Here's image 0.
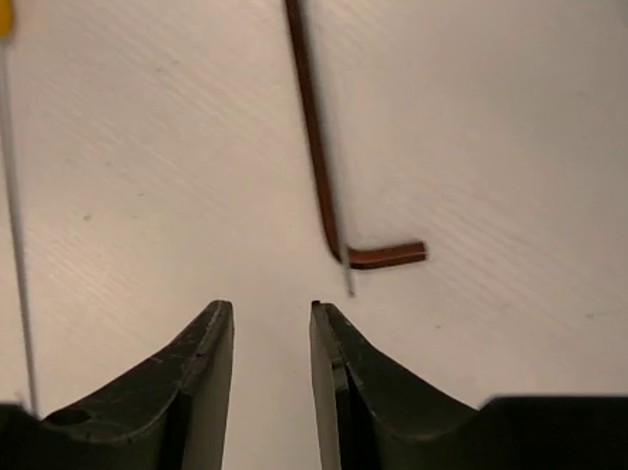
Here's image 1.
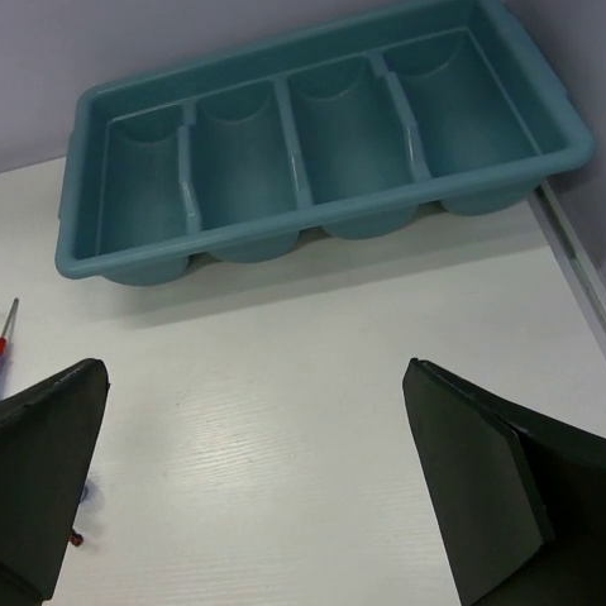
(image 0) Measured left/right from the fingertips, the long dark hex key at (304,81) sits 0.013 m to the right.
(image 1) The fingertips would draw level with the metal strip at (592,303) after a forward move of 0.222 m.
